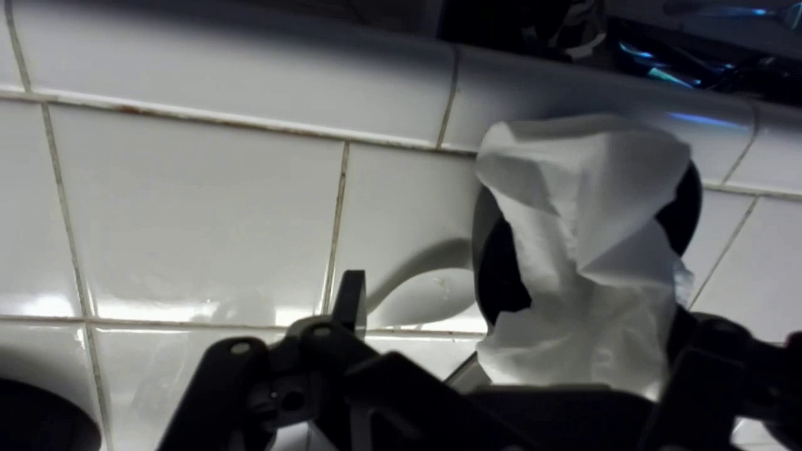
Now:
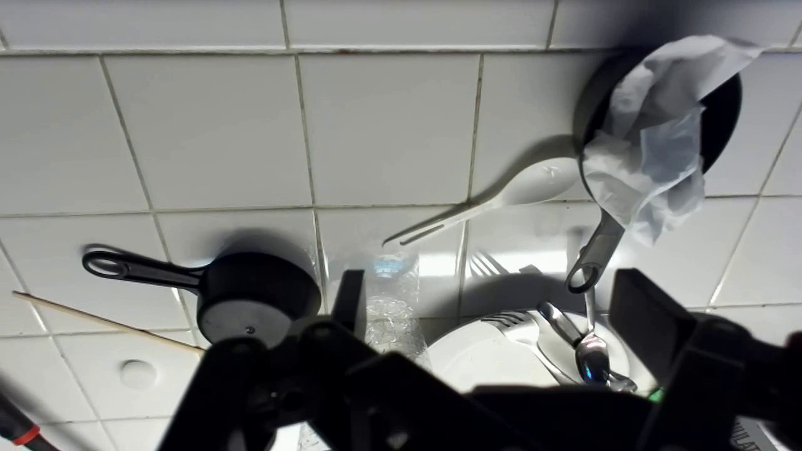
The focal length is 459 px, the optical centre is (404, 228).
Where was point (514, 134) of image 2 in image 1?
[389, 248]
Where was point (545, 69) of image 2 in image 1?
[435, 172]
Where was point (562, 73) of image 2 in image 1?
[459, 180]
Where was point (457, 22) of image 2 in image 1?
[311, 95]
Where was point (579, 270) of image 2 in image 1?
hidden
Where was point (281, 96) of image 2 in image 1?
[21, 162]
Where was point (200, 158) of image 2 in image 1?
out of view
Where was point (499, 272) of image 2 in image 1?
hidden
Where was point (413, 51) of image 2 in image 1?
[244, 125]
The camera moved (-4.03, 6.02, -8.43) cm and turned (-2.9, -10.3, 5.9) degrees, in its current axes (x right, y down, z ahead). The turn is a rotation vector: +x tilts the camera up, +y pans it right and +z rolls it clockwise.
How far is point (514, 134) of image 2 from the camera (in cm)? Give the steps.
Match in image 1: (389, 248)
Lens distortion: small
Without the rotation = (389, 248) rotated by (2.9, 10.3, -5.9) degrees = (473, 222)
Parallax in y = 222 - 134 = 88 px
Pixels from centre = 222 - 228 = -6 px
Depth = (focal length * move down - pixels from centre * move ahead) / parallax = (459 * 6.02 - (-6) * (-8.43)) / 88 = (2763.18 - 50.58) / 88 = 2712.6 / 88 = 30.8 cm
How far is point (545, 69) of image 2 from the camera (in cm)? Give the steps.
Match in image 1: (435, 172)
Lens distortion: small
Without the rotation = (435, 172) rotated by (2.9, 10.3, -5.9) degrees = (513, 139)
Parallax in y = 139 - 69 = 70 px
Pixels from centre = 139 - 228 = -89 px
Depth = (focal length * move down - pixels from centre * move ahead) / parallax = (459 * 6.02 - (-89) * (-8.43)) / 70 = (2763.18 - 750.27) / 70 = 2012.91 / 70 = 28.8 cm
